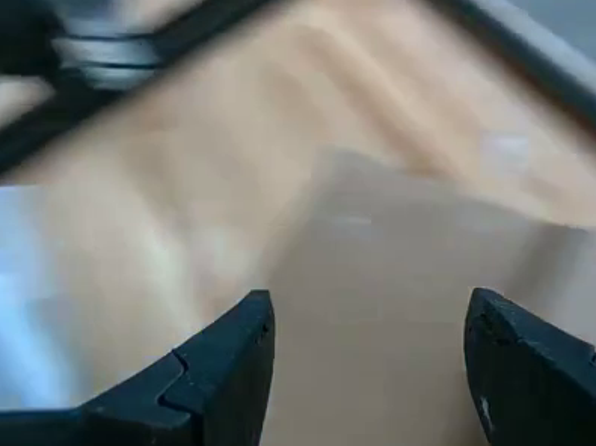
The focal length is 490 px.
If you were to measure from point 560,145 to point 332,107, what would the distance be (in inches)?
7.85

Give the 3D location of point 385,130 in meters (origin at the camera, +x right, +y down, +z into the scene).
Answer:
(0.077, -0.081, 0.427)

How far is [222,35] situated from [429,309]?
0.388 meters

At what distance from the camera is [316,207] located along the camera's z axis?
1.356 ft

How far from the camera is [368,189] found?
40.5 cm

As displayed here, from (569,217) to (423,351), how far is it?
144 mm

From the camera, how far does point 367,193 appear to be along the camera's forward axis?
1.326ft

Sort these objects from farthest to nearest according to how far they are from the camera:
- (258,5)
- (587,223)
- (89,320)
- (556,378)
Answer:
1. (258,5)
2. (89,320)
3. (587,223)
4. (556,378)

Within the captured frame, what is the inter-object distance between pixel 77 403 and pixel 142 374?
38.6 cm

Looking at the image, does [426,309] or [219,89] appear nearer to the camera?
[426,309]

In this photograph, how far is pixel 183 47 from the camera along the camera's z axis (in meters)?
0.556

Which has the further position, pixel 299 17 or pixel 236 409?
pixel 299 17

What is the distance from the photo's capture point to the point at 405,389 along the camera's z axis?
32.4 cm

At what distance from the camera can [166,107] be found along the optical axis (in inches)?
20.82

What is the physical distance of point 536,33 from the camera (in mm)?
428

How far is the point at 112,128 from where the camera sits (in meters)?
0.540

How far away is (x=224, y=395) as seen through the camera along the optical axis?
0.220 ft

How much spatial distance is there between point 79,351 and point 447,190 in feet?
1.089

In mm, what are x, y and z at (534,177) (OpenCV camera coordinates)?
(181, -35, 363)

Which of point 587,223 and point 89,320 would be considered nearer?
point 587,223

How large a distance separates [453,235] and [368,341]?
0.101 meters

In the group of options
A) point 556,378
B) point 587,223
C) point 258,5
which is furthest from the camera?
point 258,5

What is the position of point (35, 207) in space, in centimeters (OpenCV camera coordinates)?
(-26.8, -1.6, 52.0)
